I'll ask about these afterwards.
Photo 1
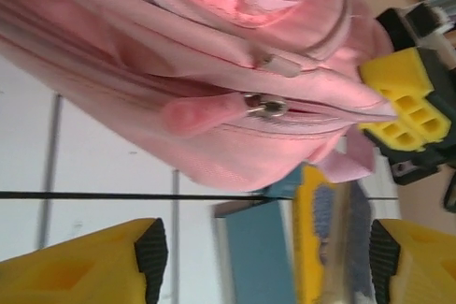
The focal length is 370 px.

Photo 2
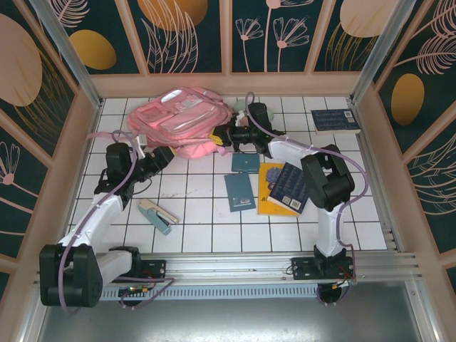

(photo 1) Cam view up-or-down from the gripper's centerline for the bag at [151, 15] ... Up
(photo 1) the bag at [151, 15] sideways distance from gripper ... Left by 3.8 centimeters
